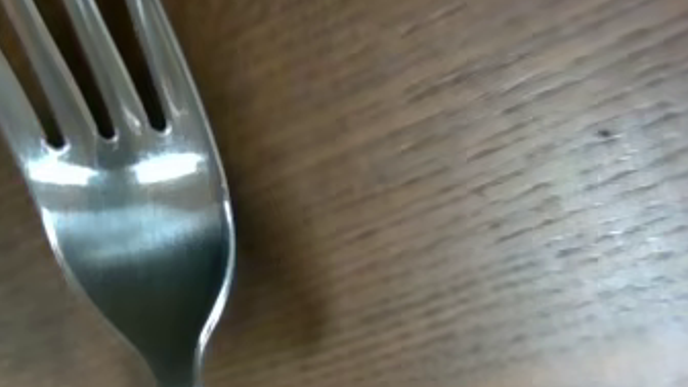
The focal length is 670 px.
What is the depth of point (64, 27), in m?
0.09
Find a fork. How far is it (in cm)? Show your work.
Position in the image: (127, 183)
Endpoints: (57, 256), (225, 176)
Span in pixels = √((225 - 57)² + (256 - 176)²) = 186 px
Actual span ≈ 2.7 cm
Distance = focal length × actual span / span in pixels = 670 × 2.7 / 186 = 9.7 cm
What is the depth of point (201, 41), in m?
0.09
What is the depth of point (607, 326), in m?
0.11
